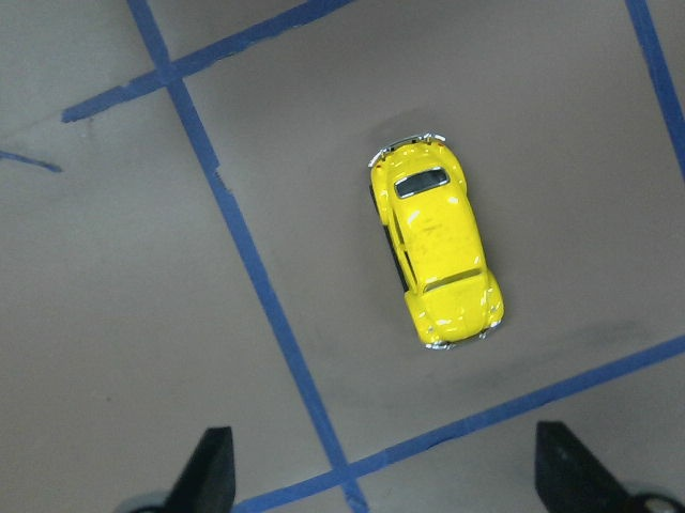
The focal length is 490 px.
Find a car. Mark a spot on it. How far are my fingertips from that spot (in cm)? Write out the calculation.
Where the fingertips would meet: pixel (382, 438), depth ≈ 16.0 cm
Car: pixel (438, 258), depth ≈ 24.3 cm
Forward = object depth − fingertip depth = 24.3 − 16.0 = 8.3 cm
Right of the fingertips ≈ 3.3 cm
Down from the fingertips ≈ -5.8 cm
Straight-line distance = √(forward² + right² + down²) = √(8.3² + 3.3² + (-5.8)²) = 10.6 cm
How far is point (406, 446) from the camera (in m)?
0.290
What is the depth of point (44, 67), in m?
0.266
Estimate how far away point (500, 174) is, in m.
0.270
